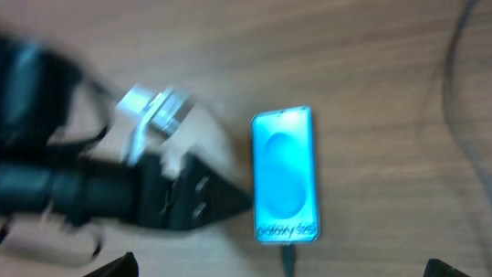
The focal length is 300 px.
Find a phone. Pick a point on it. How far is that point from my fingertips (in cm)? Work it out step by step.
Where the fingertips would meet: at (279, 272), depth ≈ 9.5 cm
Phone: at (284, 150), depth ≈ 33.2 cm
Forward = object depth - fingertip depth = 33.2 - 9.5 = 23.7 cm
Right of the fingertips ≈ 0.5 cm
Down from the fingertips ≈ -5.0 cm
Straight-line distance = √(forward² + right² + down²) = √(23.7² + 0.5² + (-5.0)²) = 24.2 cm
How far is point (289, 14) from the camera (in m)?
0.369
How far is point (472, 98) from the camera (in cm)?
29.1
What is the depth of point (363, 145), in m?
0.315
